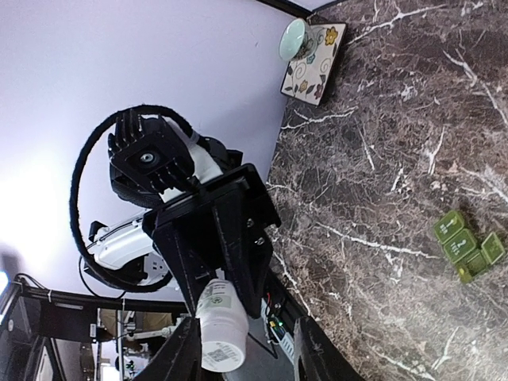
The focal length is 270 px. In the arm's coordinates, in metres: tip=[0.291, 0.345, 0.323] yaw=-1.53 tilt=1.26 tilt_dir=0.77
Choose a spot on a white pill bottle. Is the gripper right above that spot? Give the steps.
White pill bottle: pixel (221, 313)
Going straight down, the gripper lands at: (490, 274)
Offset right in the image ~ -0.038 m
Offset up in the image ~ 0.003 m
Image right, in the arm's axes = (cos(yaw), sin(yaw)) = (cos(-1.53), sin(-1.53)) = (0.041, -0.999)
Image up, in the arm's axes = (-sin(yaw), cos(yaw)) = (0.999, 0.041)
Move = offset right * image right + offset up * image up = -0.038 * (0.041, -0.999) + 0.003 * (0.999, 0.041) = (0.001, 0.038) m
Goal = tip + move = (0.291, 0.345) + (0.001, 0.038) = (0.292, 0.383) m
Length of the move = sqrt(0.001**2 + 0.038**2) = 0.038 m
Lined up (within 0.02 m)? 0.038 >= 0.02, so no
